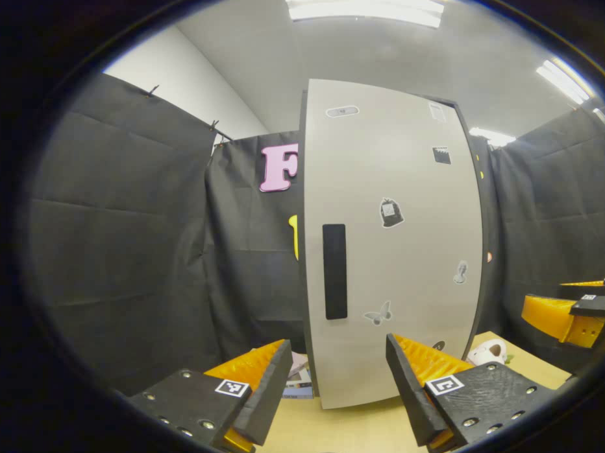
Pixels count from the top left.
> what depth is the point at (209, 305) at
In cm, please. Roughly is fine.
It's about 50 cm away.
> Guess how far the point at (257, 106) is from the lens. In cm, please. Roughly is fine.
The camera is 130 cm from the point at (257, 106).
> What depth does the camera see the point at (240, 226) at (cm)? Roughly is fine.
Its depth is about 55 cm.
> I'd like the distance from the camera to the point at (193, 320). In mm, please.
The depth is 449 mm.
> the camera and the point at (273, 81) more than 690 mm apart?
yes
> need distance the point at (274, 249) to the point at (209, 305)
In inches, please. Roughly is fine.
Looks like 10 in.
